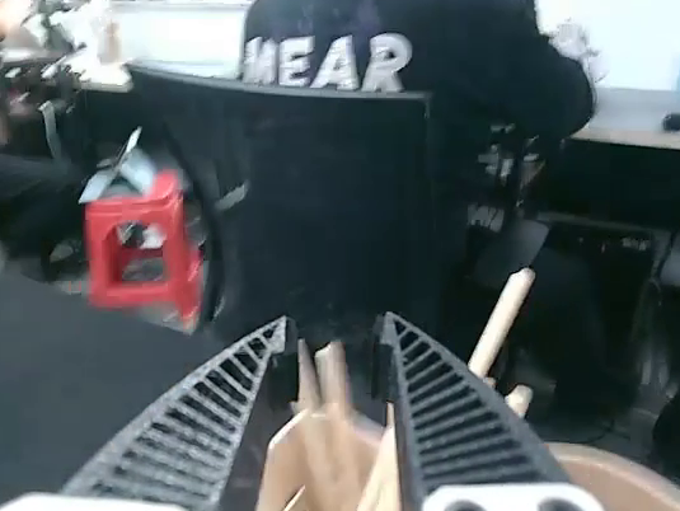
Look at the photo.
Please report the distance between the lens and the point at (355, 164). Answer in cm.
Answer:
~67 centimeters
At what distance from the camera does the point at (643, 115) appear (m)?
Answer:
~1.32 meters
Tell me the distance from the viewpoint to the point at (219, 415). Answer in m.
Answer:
~0.10 meters
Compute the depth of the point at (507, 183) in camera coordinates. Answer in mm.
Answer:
~1047 millimeters
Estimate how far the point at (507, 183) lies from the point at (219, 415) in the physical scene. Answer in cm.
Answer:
~101 centimeters
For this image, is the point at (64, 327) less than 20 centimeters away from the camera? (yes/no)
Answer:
No
